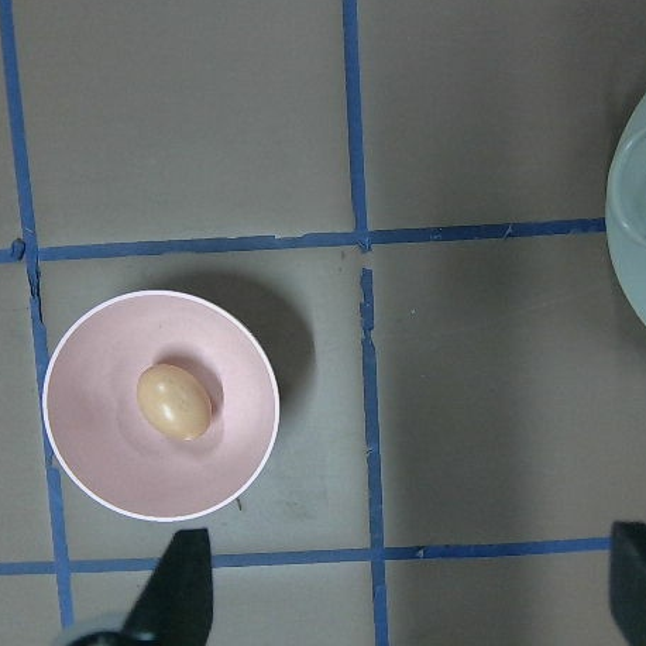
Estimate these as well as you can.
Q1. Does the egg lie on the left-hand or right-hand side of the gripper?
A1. Left.

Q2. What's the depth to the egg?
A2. About 446mm.

